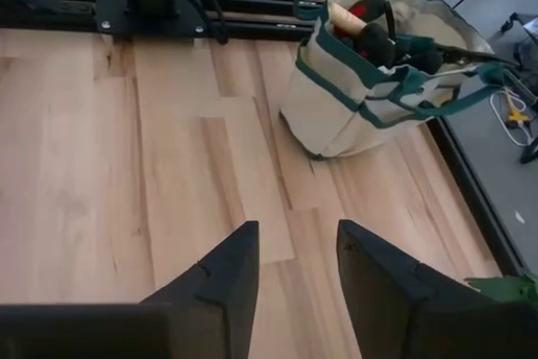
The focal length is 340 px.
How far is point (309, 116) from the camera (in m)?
0.350
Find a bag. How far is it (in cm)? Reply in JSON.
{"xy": [353, 102], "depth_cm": 29.9}
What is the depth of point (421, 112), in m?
0.324
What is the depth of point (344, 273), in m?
0.097
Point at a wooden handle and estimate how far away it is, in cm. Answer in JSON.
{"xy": [342, 18], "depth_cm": 30.4}
